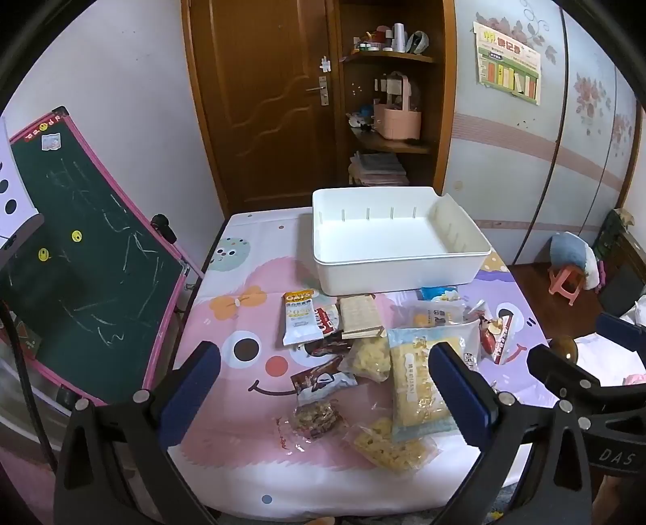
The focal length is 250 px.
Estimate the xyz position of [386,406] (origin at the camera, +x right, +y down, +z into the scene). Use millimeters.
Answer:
(86, 175, 288)

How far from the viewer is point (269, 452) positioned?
0.821 ft

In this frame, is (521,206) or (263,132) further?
(263,132)

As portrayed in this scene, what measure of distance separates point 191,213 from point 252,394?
4.171ft

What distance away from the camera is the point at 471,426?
0.200 feet

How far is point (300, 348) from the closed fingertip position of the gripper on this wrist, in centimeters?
24.5

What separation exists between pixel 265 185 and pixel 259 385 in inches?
60.82

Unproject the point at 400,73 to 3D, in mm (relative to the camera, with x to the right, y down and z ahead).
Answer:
(348, -879, 784)

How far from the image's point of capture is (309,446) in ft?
0.84

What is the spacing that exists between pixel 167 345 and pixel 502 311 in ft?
4.13

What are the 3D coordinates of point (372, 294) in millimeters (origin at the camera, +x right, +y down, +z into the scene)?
(89, 35, 421)

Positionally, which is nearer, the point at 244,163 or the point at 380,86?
the point at 380,86

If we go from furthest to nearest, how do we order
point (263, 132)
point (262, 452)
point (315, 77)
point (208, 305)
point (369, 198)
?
point (263, 132)
point (315, 77)
point (369, 198)
point (208, 305)
point (262, 452)

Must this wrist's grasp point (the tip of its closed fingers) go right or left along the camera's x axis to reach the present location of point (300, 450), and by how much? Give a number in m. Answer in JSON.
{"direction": "left", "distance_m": 0.026}

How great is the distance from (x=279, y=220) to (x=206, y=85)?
127.7cm

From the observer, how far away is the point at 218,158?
1.45m

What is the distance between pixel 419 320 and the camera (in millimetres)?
334

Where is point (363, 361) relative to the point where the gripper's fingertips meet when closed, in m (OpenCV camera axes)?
(0.053, 0.075, 0.165)

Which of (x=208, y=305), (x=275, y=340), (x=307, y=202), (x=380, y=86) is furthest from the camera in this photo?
(x=307, y=202)

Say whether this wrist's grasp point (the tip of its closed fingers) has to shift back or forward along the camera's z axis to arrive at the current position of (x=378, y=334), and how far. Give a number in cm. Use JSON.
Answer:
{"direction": "forward", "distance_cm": 17.4}

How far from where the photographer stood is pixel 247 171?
154.0 centimetres

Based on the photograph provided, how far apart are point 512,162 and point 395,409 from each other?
1245 mm

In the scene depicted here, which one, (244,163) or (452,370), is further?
(244,163)

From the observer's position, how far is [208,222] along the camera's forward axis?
150.1 centimetres

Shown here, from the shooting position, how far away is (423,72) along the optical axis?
0.73 meters

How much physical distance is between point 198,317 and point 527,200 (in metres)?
1.57

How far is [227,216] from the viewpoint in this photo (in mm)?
1764
